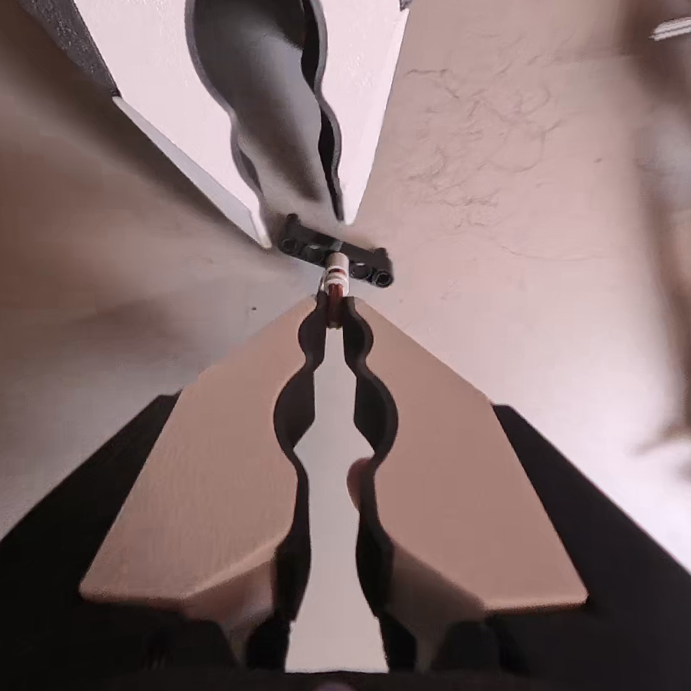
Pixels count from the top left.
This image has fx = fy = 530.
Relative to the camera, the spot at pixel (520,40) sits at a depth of eighteen centimetres.
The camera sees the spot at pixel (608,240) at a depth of nineteen centimetres.
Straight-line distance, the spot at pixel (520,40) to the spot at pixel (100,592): twenty centimetres.
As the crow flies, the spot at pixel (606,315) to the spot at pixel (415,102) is ten centimetres.
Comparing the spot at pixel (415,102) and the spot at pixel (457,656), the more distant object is the spot at pixel (415,102).
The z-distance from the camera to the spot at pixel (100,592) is six centimetres.
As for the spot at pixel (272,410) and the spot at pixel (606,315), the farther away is the spot at pixel (606,315).
